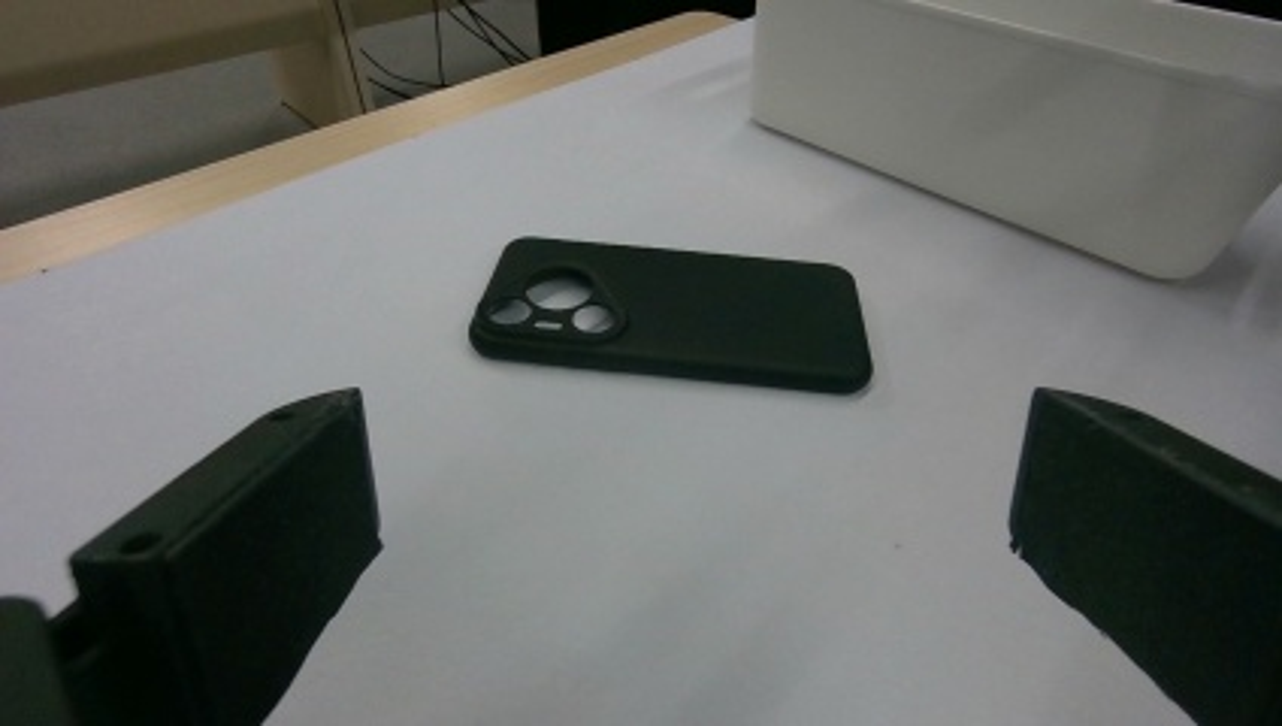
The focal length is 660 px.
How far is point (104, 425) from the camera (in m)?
0.238
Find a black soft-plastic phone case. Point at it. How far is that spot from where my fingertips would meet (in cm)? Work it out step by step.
Where the fingertips would meet: at (696, 406), depth ~ 11.4 cm
Black soft-plastic phone case: at (727, 319), depth ~ 28.4 cm
Ahead = object depth - fingertip depth = 28.4 - 11.4 = 17.0 cm
Right of the fingertips ~ 2.8 cm
Down from the fingertips ~ -2.7 cm
Total distance = sqrt(ahead**2 + right**2 + down**2) = sqrt(17.0**2 + 2.8**2 + (-2.7)**2) = 17.4 cm
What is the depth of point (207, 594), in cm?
5.9
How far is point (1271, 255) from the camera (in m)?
0.347
